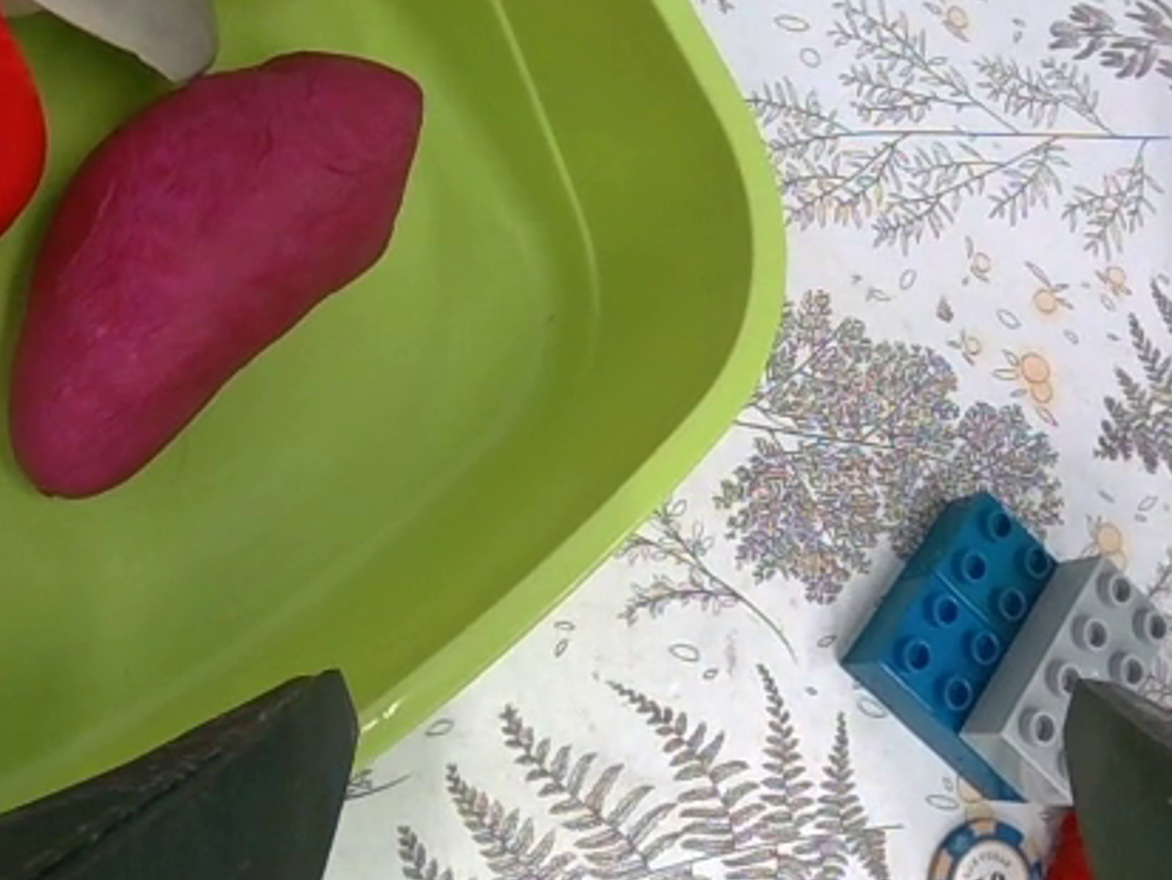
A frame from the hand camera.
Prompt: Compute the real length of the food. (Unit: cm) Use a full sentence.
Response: Based on the photo, the length of the food is estimated at 10.4 centimeters.

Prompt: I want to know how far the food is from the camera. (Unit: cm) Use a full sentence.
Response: The food is at a depth of 23.9 centimeters.

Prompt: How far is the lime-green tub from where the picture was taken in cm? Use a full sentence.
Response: The z-distance from the camera to the lime-green tub is 28.5 centimeters.

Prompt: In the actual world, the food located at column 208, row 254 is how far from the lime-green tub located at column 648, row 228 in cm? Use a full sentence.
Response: The Euclidean distance from the food to the lime-green tub measures 9.7 centimeters.

